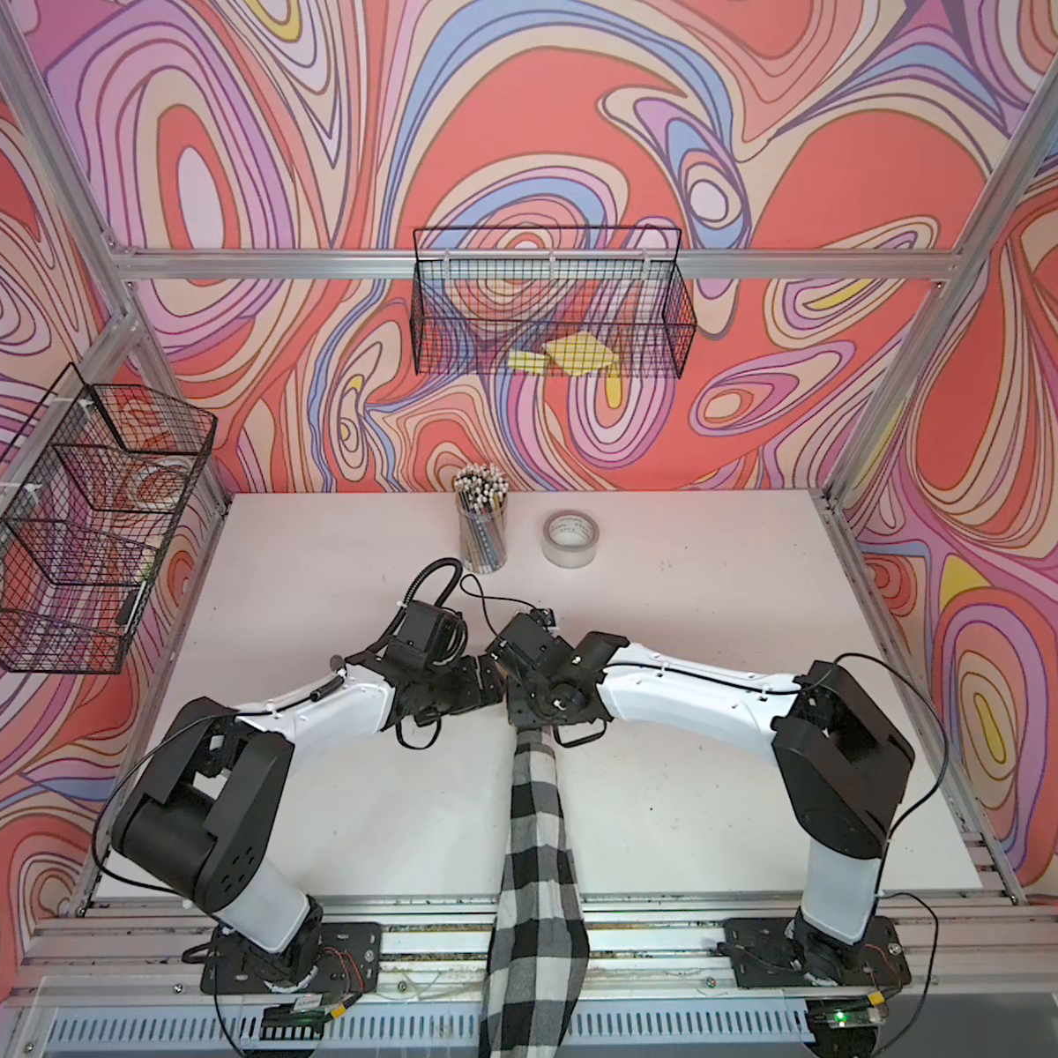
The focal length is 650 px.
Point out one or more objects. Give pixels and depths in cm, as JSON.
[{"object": "metal pencil cup", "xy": [480, 488], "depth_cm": 98.5}]
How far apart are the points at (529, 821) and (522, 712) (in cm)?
13.9
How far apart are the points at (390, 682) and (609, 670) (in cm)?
21.8
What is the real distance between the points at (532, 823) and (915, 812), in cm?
43.0
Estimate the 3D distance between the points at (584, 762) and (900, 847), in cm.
41.1
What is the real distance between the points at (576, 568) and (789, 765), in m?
0.67
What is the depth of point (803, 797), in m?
0.49
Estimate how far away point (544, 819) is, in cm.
80.0
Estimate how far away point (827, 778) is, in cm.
46.5
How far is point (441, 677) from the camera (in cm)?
79.4
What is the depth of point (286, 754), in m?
0.47
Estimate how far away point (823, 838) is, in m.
0.51
